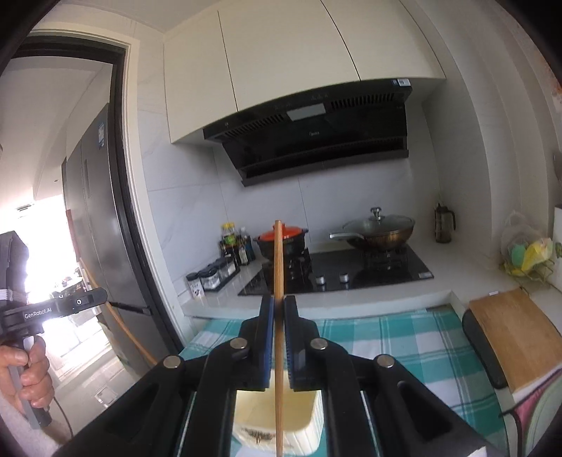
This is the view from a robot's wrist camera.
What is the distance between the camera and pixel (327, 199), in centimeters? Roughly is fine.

Approx. 109 centimeters

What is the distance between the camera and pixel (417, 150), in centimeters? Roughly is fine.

Approx. 86 centimeters

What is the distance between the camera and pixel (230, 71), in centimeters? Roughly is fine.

Approx. 68 centimeters

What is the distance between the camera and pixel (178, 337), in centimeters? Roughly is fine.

Approx. 81 centimeters

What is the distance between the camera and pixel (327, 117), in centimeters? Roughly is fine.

Approx. 79 centimeters

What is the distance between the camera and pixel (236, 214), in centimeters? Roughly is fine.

Approx. 127 centimeters

